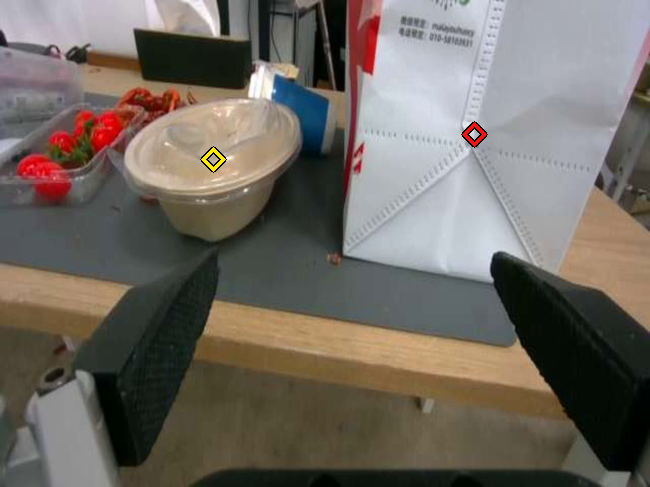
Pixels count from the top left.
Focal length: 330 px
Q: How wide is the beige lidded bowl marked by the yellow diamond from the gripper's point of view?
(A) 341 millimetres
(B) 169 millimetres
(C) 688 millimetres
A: B
